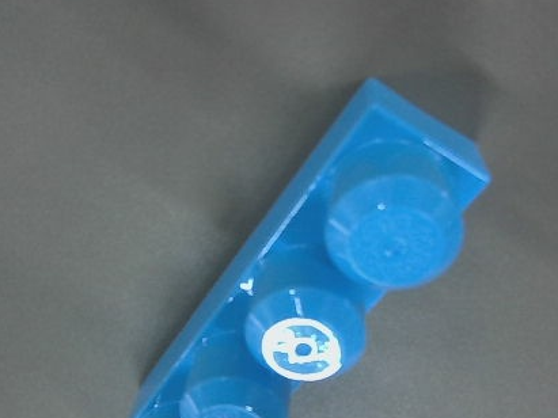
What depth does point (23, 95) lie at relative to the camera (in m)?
0.159

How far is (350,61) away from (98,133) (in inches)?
2.65

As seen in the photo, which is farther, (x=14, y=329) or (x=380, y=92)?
(x=14, y=329)

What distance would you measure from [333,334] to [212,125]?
60 mm

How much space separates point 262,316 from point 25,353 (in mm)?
105

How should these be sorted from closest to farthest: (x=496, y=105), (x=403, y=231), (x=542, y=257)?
(x=403, y=231) → (x=496, y=105) → (x=542, y=257)

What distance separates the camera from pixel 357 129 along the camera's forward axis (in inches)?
5.46

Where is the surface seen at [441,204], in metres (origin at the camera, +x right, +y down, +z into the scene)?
(0.032, -0.001, 0.126)

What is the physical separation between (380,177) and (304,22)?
1.67 inches

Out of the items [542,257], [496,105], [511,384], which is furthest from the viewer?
[511,384]

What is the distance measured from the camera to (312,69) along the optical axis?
149mm

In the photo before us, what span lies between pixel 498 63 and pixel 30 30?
4.36 inches

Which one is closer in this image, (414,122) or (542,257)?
(414,122)

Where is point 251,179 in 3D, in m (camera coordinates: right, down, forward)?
(-0.007, -0.008, 0.166)

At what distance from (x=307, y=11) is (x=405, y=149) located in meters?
0.039

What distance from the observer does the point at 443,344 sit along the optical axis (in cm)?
18.8

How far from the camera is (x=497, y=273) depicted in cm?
17.4

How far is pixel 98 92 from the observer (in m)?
0.157

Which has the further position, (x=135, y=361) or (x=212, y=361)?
(x=135, y=361)

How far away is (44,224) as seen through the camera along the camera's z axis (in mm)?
179

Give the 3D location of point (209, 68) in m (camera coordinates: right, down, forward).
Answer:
(-0.017, -0.034, 0.151)

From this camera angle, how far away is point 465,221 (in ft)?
0.546

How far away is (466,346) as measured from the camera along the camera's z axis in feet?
0.616
